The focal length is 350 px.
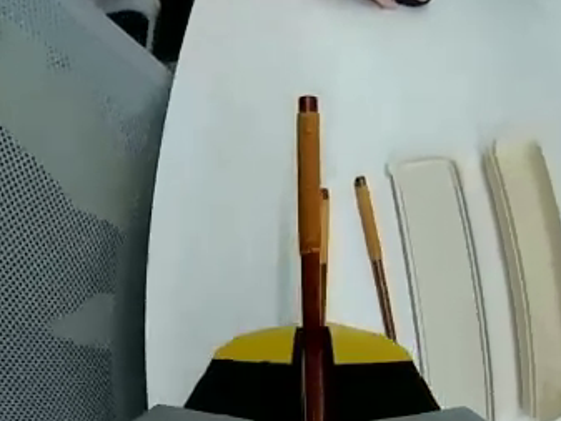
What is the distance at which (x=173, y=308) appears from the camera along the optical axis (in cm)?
24.0

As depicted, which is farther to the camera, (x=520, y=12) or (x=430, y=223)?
(x=520, y=12)

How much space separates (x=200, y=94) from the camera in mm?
281

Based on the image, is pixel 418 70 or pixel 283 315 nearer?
pixel 283 315

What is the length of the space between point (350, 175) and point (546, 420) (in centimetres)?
25.9

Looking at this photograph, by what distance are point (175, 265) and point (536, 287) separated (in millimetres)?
274

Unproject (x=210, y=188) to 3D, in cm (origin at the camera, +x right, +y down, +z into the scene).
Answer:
(-5.2, -1.6, 26.0)

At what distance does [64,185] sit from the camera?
0.726 ft

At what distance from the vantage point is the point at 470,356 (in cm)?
21.6

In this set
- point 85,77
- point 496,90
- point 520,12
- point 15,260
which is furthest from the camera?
point 520,12

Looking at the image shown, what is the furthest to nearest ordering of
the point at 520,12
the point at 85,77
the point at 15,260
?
the point at 520,12, the point at 85,77, the point at 15,260

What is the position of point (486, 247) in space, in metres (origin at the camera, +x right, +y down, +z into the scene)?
(0.155, 0.032, 0.235)

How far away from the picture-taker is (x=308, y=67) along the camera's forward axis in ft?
0.921

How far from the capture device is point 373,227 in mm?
243

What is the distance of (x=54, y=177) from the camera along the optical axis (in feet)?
0.698

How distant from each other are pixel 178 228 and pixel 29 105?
0.464 ft

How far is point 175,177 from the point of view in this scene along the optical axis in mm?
264

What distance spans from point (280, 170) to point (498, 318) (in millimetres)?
203

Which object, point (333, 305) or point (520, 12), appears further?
point (520, 12)

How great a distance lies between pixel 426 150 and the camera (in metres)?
0.256

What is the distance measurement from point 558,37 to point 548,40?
25 millimetres

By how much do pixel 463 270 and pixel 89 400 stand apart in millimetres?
318

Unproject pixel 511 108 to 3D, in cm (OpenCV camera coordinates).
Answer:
(21.0, -8.8, 26.1)
